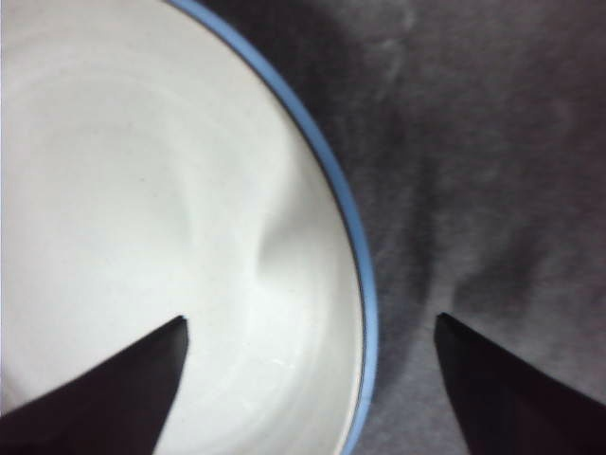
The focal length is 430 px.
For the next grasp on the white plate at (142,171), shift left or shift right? Left
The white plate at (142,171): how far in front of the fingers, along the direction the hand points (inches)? About 1.9in
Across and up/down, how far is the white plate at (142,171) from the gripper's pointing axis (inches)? Left: 2.4in, up: 1.4in
